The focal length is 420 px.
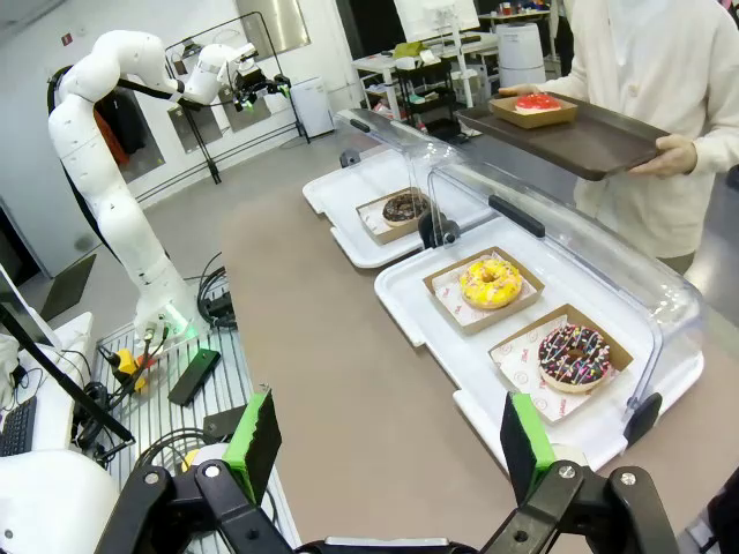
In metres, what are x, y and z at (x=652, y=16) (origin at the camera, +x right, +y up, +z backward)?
(0.444, 0.424, -0.448)

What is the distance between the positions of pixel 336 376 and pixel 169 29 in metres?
3.91

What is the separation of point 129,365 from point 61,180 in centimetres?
361.0

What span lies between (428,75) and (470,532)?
3.30 metres

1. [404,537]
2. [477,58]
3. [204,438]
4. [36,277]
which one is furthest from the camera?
[36,277]

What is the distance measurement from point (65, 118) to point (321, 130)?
3.73 meters

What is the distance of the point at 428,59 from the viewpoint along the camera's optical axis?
110.05 inches

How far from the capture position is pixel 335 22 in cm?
362.7

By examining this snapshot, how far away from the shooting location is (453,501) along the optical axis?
413 mm

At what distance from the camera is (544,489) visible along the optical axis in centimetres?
8.4

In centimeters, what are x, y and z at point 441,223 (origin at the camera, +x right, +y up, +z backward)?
(11.9, 10.5, -68.7)

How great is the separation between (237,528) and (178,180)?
15.032 ft

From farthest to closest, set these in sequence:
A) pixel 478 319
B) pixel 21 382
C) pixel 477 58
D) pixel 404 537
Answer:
1. pixel 477 58
2. pixel 21 382
3. pixel 478 319
4. pixel 404 537

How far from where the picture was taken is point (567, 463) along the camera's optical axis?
0.09 meters

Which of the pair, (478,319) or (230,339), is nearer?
(478,319)

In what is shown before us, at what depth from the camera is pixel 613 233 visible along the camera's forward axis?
0.41m

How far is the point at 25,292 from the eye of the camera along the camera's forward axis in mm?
3473

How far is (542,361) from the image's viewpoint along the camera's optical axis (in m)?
0.47

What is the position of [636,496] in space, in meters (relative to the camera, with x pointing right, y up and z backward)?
(0.063, -0.049, -0.076)

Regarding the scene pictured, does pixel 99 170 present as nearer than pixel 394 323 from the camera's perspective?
No

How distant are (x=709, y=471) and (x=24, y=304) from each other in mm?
1246

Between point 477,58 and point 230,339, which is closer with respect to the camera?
point 230,339

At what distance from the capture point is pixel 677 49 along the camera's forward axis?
444 mm
